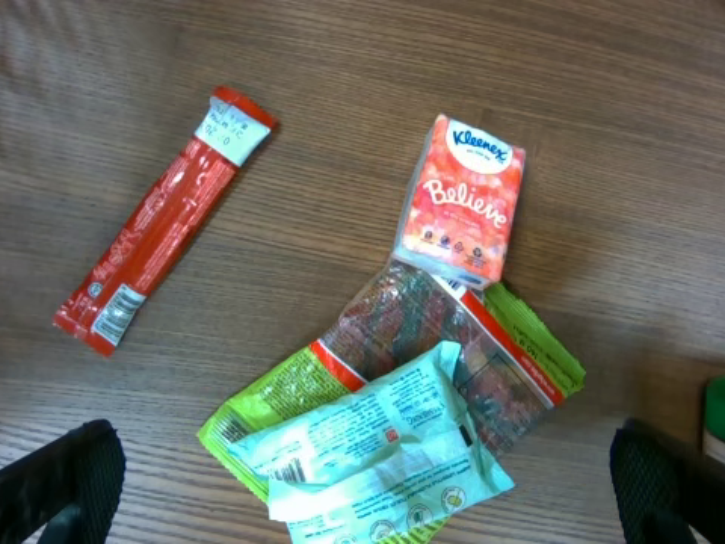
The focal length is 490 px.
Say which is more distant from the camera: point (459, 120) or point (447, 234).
point (459, 120)
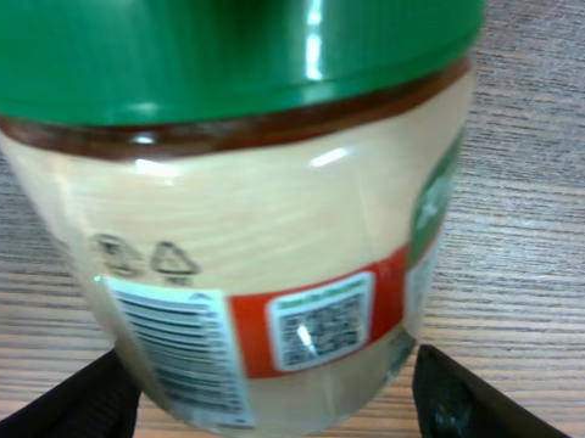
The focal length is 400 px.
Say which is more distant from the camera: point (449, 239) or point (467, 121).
point (449, 239)
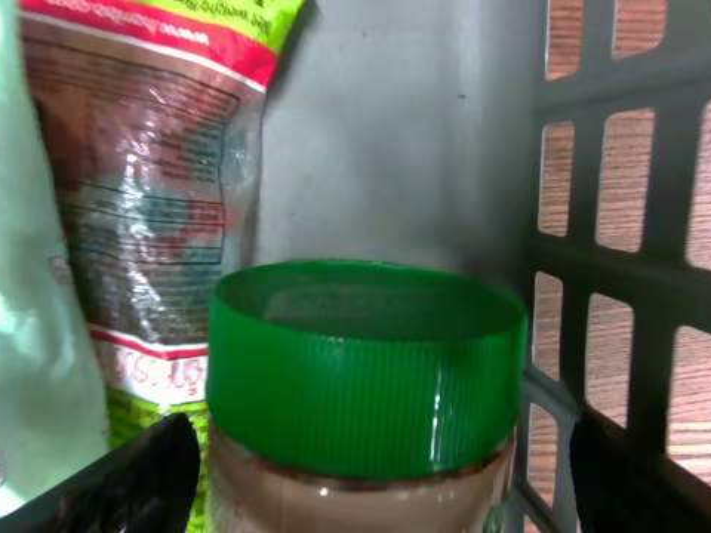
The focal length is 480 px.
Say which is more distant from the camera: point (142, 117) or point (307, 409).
point (142, 117)
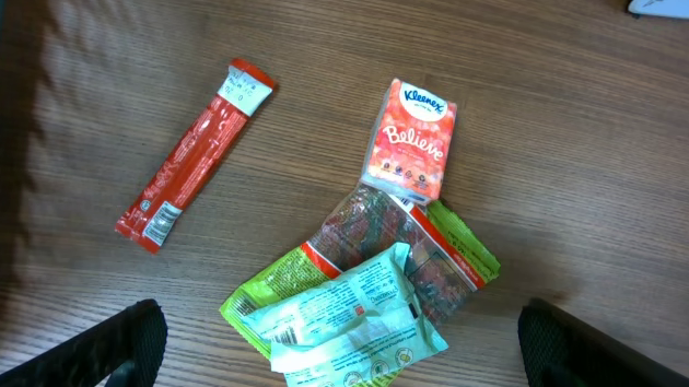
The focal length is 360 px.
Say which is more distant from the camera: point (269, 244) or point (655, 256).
point (655, 256)
